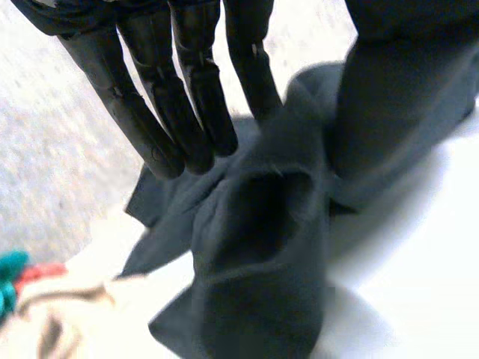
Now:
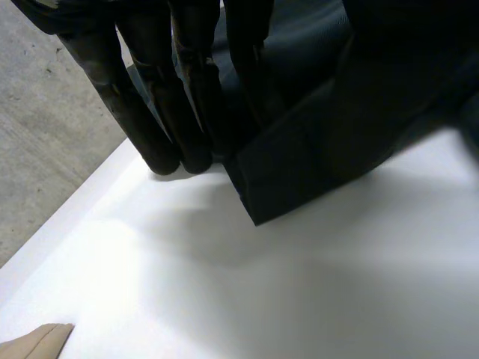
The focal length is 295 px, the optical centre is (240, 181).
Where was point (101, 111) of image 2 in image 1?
hidden
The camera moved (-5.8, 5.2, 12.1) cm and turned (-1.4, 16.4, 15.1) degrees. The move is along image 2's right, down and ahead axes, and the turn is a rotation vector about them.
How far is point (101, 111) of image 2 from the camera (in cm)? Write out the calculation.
Same point in image 1: hidden, so can't triangulate
Estimated depth ≈ 50.6 cm
